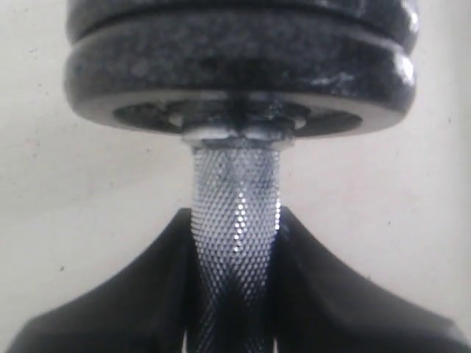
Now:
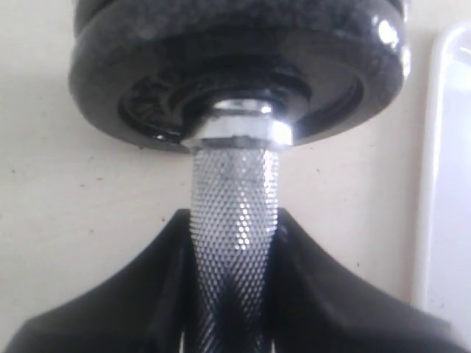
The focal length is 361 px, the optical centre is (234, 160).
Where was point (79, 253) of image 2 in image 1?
[185, 149]
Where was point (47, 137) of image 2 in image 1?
hidden
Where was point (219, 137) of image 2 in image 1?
moved
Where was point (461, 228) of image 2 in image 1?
out of view
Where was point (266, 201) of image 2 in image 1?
moved
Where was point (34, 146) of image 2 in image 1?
hidden
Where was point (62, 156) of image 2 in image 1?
hidden
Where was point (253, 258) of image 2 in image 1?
moved
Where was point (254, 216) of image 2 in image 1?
moved
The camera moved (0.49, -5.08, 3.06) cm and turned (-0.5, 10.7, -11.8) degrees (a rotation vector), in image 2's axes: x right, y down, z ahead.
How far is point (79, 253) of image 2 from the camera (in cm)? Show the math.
Same point in image 1: (185, 149)
Lens distortion: small
Without the rotation = (185, 149) rotated by (0.5, -10.7, 11.8) degrees = (118, 128)
Disparity in y = 128 − 253 = -125 px
Pixels from centre = 128 − 160 = -32 px
Depth = (focal length × move down − pixels from centre × move ahead) / disparity = (361 × (-5.08) − (-32) × 3.06) / (-125) = (-1833.88 − (-97.92)) / (-125) = -1735.96 / (-125) = 13.9 cm
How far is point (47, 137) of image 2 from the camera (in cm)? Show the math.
Same point in image 1: hidden, so can't triangulate
Estimated depth ≈ 14.2 cm
